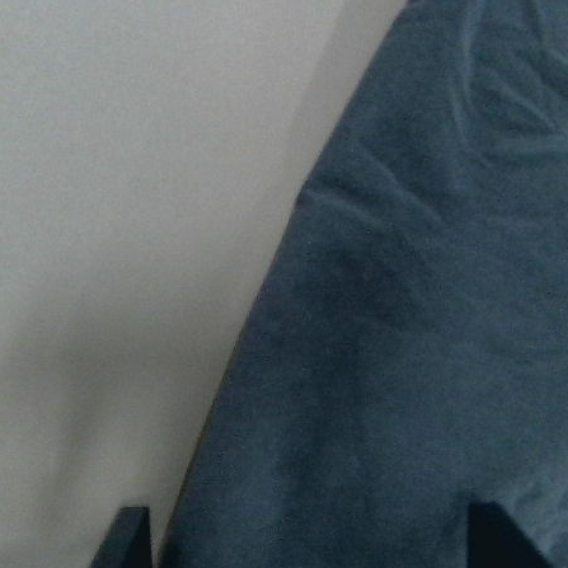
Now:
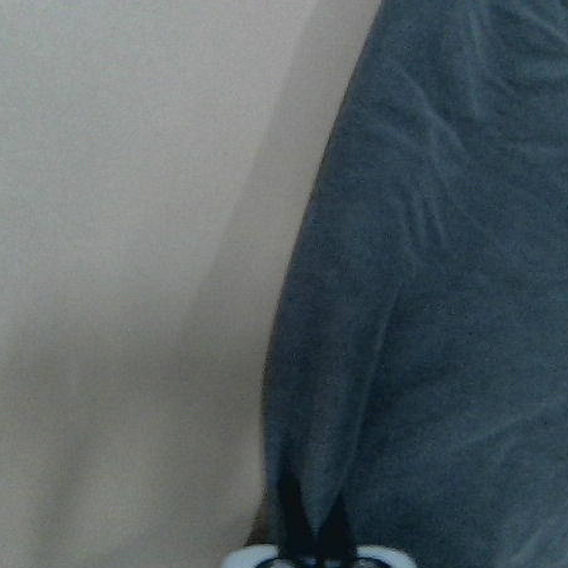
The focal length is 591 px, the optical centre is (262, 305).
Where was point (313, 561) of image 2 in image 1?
out of view
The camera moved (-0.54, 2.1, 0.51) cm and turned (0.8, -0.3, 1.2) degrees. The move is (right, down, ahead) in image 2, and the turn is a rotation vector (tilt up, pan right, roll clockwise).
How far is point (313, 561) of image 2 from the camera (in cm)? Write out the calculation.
In image 1: out of view, so can't triangulate
Depth ≈ 11.8 cm
